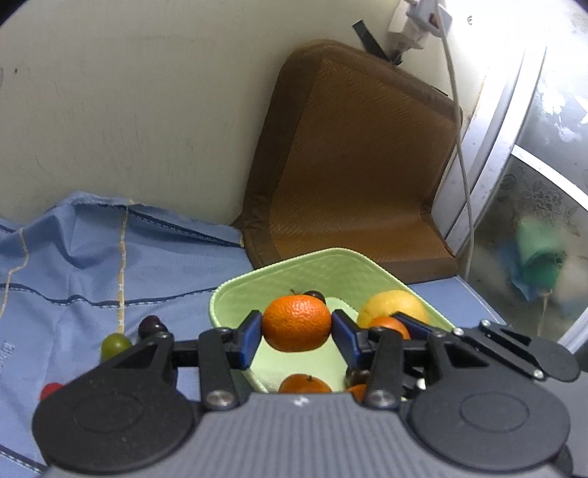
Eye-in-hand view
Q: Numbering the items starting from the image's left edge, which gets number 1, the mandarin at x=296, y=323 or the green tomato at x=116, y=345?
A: the green tomato
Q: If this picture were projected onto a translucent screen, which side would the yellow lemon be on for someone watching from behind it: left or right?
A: left
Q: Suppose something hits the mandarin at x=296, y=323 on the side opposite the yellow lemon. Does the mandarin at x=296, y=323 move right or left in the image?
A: right
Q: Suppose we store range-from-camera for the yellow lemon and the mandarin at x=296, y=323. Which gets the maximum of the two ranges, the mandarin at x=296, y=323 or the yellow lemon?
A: the yellow lemon
